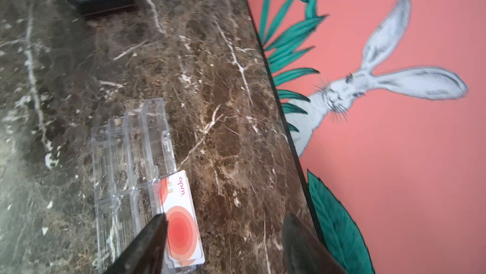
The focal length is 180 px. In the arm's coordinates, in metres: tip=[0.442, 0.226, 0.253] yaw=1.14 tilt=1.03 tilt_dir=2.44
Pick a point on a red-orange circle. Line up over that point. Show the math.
Red-orange circle: pixel (181, 220)
Going straight down, the gripper lands at: (162, 226)
Offset right in the picture: about 0.007 m
Offset up in the picture: about 0.004 m
Picture right, in the arm's axes = (cos(yaw), sin(yaw)) = (cos(1.14), sin(1.14)) = (0.418, 0.909)
Picture up, in the arm's axes = (-sin(yaw), cos(yaw)) = (-0.909, 0.418)
Move = offset right * picture right + offset up * picture up = 0.007 * (0.418, 0.909) + 0.004 * (-0.909, 0.418) = (-0.001, 0.008) m
Target = tip + move = (0.442, 0.226) + (-0.001, 0.008) = (0.441, 0.234) m
Length of the move = sqrt((-0.001)^2 + 0.008^2) = 0.008 m
Lined up before moving (within 0.02 m)? 0.008 < 0.02, so yes
